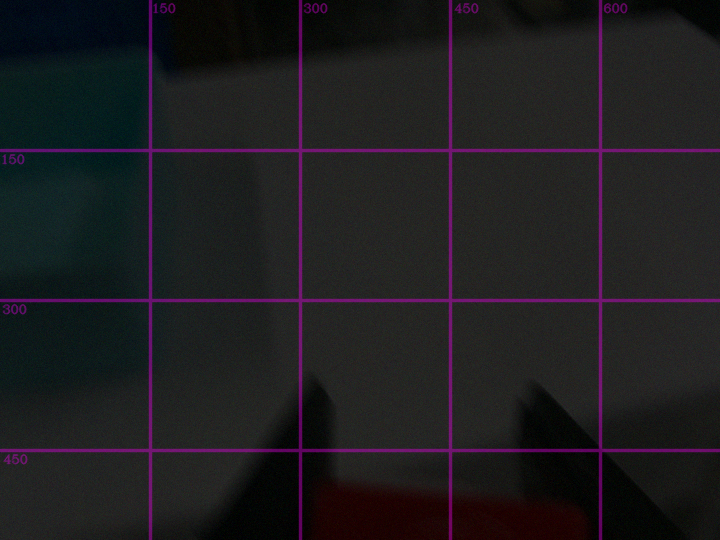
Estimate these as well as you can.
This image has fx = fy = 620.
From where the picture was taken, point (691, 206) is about 49.4cm away.
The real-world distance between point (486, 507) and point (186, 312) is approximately 37.4cm.
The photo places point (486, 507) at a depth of 7.2cm.
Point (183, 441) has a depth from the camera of 35.3cm.
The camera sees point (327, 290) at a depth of 43.4cm.
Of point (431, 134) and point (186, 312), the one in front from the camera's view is point (186, 312).
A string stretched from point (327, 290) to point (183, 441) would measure 14.0cm.
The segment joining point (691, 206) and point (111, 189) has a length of 47.7cm.
